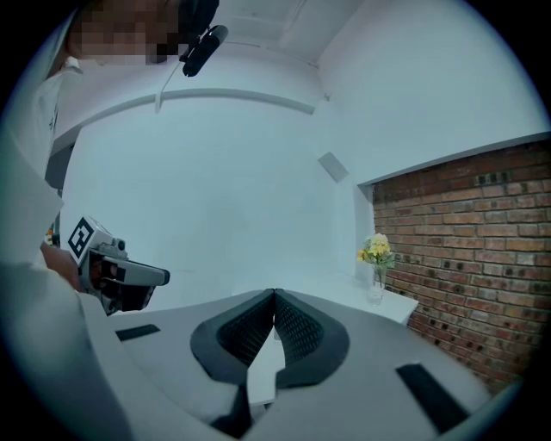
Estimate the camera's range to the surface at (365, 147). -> roughly 69.6 centimeters
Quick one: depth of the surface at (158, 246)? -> roughly 59.3 centimeters
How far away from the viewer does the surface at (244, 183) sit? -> roughly 75.5 centimeters
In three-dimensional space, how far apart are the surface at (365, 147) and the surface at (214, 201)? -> roughly 101.8 centimeters
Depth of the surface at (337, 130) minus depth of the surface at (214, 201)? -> roughly 10.8 centimeters
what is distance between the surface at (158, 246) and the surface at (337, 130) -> roughly 142.6 centimeters
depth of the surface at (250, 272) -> roughly 74.5 centimeters
